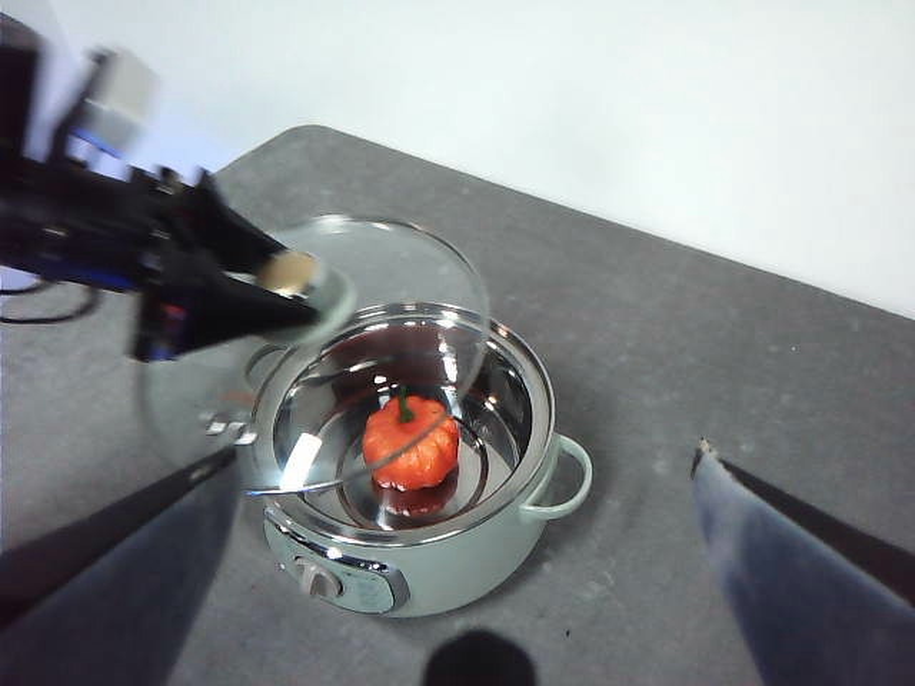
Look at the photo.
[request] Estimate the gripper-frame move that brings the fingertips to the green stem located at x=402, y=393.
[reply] left by 55 mm / down by 167 mm / forward by 376 mm
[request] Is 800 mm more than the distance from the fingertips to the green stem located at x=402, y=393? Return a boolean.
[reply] true
